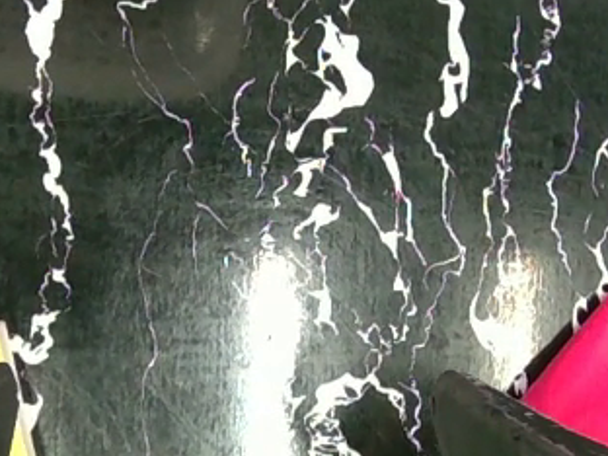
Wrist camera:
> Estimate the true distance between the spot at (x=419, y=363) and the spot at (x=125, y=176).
15.6 cm
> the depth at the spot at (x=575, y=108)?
37.2 cm
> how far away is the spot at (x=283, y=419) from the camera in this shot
32.8 cm
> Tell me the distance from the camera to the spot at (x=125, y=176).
30.7 cm
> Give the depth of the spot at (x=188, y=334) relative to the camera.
31.5 cm
